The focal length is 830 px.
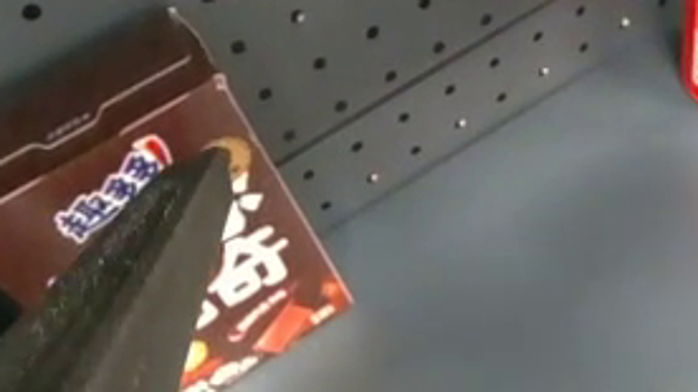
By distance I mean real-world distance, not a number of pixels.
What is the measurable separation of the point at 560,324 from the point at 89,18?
0.206 metres

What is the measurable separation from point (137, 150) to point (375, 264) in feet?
0.471

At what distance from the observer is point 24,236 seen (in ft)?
0.875

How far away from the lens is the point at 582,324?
330 millimetres

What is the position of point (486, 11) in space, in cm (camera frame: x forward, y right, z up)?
(35.6, 6.0, 7.9)

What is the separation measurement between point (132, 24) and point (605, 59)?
9.02 inches

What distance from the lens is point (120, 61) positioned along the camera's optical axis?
0.912 ft

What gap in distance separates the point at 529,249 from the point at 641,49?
0.128 m

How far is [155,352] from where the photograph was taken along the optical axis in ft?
0.328

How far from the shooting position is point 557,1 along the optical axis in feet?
1.212

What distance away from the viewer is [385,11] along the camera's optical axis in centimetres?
33.5

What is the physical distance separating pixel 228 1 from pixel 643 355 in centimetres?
20.4

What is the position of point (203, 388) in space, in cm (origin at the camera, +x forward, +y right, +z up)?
(35.6, -5.8, -7.9)

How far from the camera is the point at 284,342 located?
363 mm

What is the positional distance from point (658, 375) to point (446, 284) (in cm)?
9.8

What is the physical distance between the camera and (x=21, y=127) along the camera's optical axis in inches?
10.60

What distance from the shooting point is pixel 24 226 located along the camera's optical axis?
10.42 inches

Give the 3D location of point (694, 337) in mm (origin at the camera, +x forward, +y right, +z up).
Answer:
(312, 137, -56)
